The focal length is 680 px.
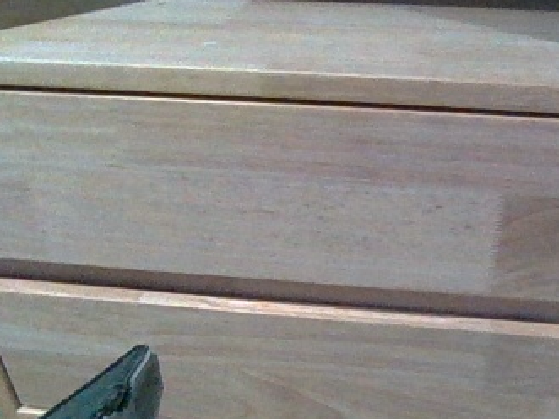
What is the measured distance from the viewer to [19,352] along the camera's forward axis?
56.8 cm

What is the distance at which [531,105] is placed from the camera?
0.371 metres

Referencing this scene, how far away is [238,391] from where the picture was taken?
1.760ft

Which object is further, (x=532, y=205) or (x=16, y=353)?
(x=16, y=353)

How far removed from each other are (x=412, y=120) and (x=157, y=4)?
260 millimetres

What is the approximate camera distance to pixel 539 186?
1.283ft

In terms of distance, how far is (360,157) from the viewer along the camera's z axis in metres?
0.409

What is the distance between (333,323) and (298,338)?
0.032m

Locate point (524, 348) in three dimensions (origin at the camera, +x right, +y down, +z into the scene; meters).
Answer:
(0.171, 0.098, 0.453)

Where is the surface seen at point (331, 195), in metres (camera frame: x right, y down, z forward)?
(0.034, -0.009, 0.427)

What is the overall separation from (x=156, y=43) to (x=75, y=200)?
0.120 metres

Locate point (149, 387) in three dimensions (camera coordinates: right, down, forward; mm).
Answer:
(-19, 26, 100)

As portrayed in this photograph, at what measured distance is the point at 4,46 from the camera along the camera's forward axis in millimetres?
463

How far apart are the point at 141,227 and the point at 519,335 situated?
27.1cm

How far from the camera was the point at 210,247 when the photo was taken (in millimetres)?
472

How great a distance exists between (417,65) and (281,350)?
0.233 meters

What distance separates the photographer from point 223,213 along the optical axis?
1.490 feet

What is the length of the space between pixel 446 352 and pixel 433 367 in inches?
0.69

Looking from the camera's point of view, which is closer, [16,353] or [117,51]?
[117,51]

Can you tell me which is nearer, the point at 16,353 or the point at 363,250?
the point at 363,250

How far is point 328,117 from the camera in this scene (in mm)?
401
